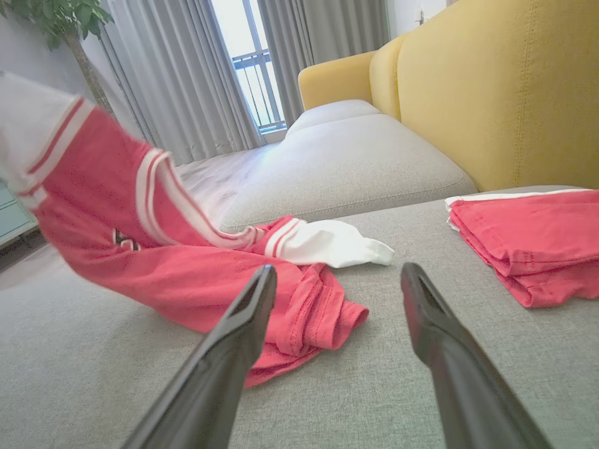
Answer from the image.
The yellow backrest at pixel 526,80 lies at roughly 1.5 ft from the camera.
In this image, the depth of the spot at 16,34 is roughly 8.6 ft.
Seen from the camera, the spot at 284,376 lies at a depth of 0.7 ft.
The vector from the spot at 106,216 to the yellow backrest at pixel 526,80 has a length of 1.9 ft.
